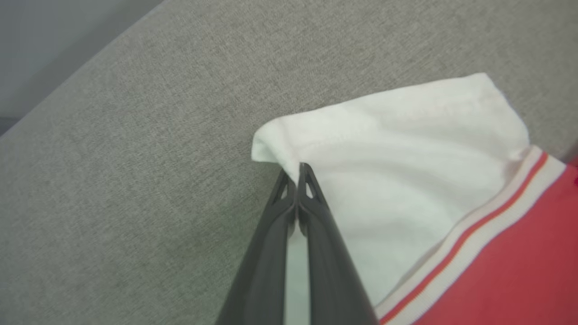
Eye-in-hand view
Q: camera to the surface at 75,262 distance pls
No need to be exact. Answer in a sentence.
A: It's 4 inches away.
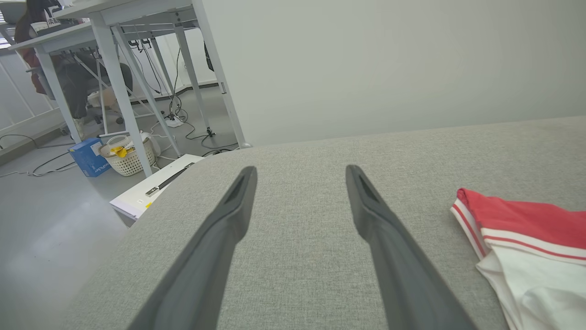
Q: camera to the surface at 419,51 distance pls
No need to be exact. Answer in a sentence.
A: It's 19 inches away.
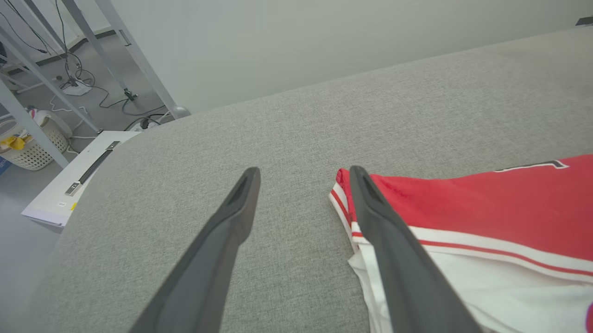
Q: camera to the surface at 293,196 distance pls
No need to be exact. Answer in a sentence.
A: It's 9 inches away.
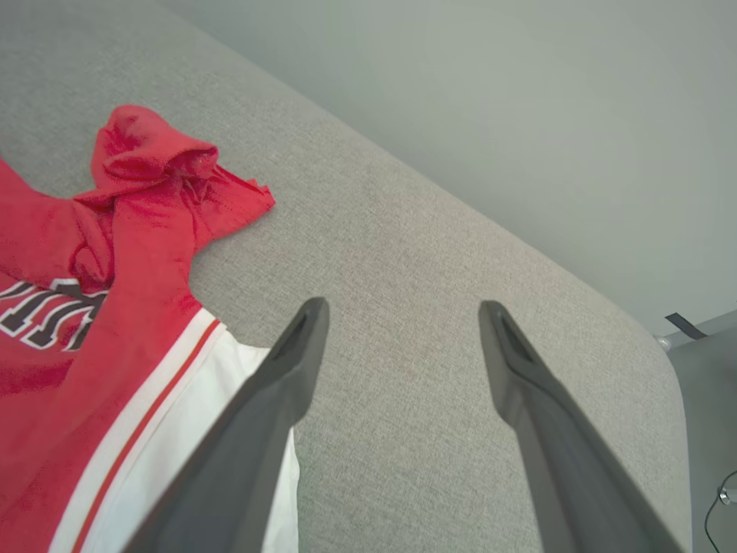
Q: camera to the surface at 247,229 distance pls
No need to be exact. Answer in a sentence.
A: It's 10 inches away.
